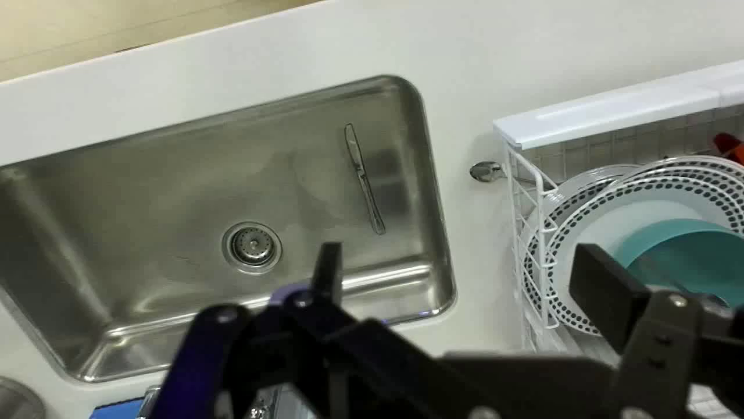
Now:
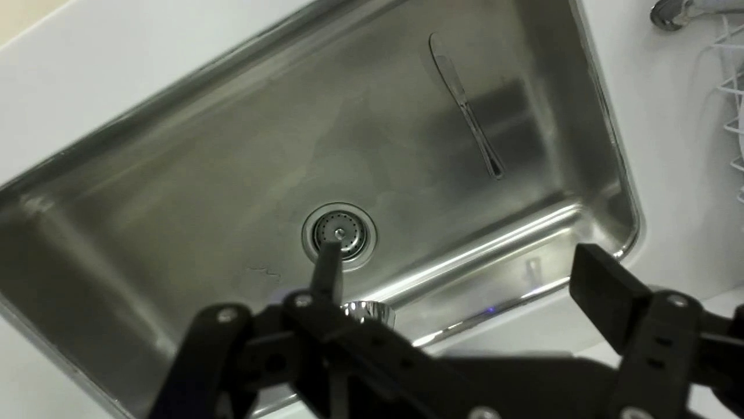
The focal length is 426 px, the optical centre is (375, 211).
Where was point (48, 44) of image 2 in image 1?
[56, 86]
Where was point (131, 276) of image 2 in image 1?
[76, 240]
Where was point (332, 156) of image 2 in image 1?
[258, 189]
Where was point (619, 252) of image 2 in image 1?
[440, 308]
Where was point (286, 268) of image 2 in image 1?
[205, 261]
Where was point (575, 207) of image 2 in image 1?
[427, 267]
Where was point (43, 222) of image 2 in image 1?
[12, 186]
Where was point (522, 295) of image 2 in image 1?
hidden
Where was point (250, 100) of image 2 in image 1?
[202, 136]
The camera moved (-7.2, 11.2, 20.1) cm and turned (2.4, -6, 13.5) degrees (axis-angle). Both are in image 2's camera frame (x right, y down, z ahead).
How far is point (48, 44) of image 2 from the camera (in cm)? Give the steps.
Same point in image 1: (56, 86)
Lens distortion: small
With the camera's turn undone = (56, 86) rotated by (-2.4, 6, -13.5) degrees = (106, 180)
Parallax in y = 180 - 44 = 136 px
Pixels from centre = 180 - 211 = -31 px
Depth = (focal length × move down - pixels from centre × move ahead) / parallax = (426 × 11.2 - (-31) × 20.1) / 136 = (4771.2 - (-623.1)) / 136 = 5394.3 / 136 = 39.7 cm
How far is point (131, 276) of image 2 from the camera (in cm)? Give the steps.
Same point in image 1: (76, 240)
Lens distortion: small
With the camera's turn undone = (76, 240) rotated by (-2.4, 6, -13.5) degrees = (152, 316)
Parallax in y = 316 - 276 = 40 px
Pixels from centre = 316 - 211 = 105 px
Depth = (focal length × move down - pixels from centre × move ahead) / parallax = (426 × 11.2 - 105 × 20.1) / 40 = (4771.2 - 2110.5) / 40 = 2660.7 / 40 = 66.5 cm
